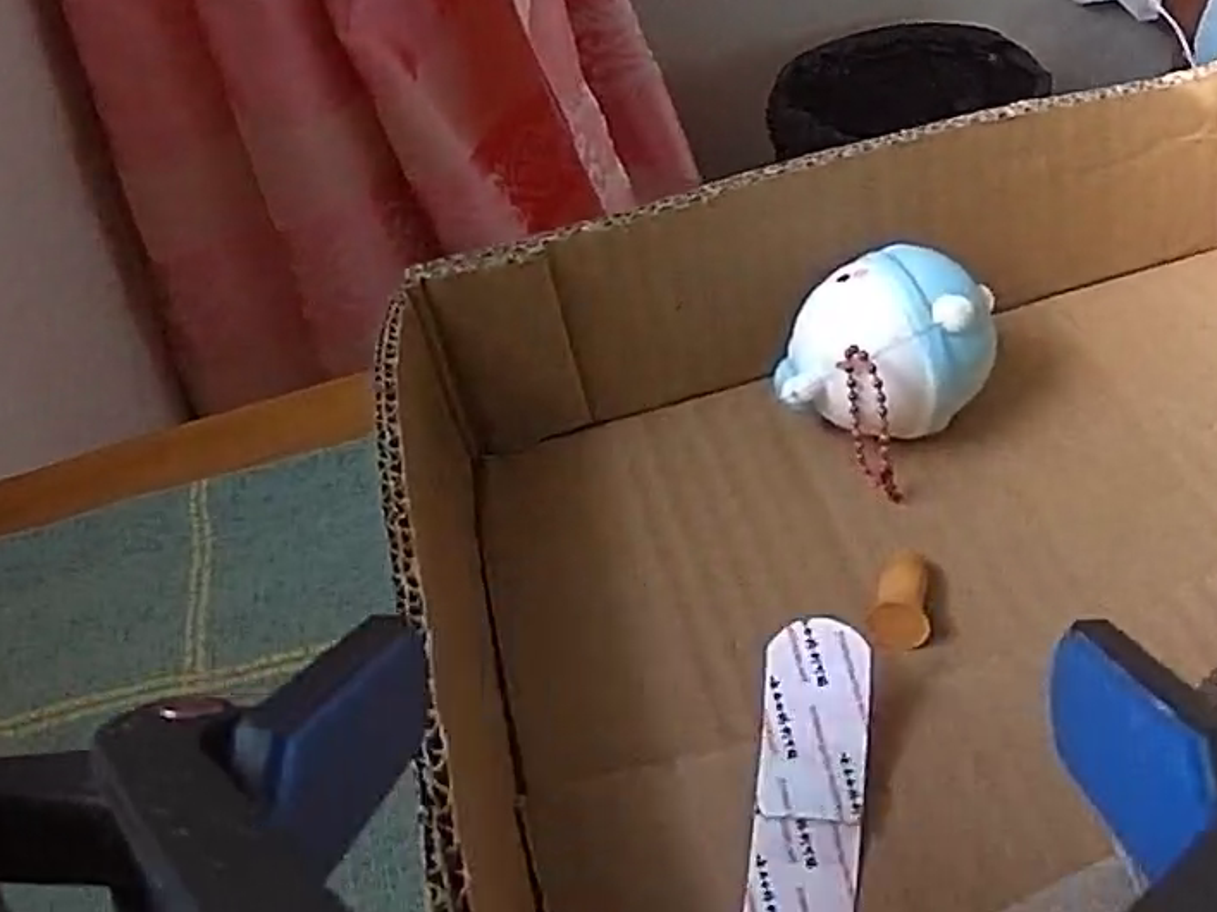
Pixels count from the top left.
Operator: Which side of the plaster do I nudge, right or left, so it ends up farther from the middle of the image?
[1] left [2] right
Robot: 1
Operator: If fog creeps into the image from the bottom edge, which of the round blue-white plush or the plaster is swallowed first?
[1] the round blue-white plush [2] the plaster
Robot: 2
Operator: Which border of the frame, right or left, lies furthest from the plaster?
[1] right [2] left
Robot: 2
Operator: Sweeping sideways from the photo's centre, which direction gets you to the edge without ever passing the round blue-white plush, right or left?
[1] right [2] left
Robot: 2
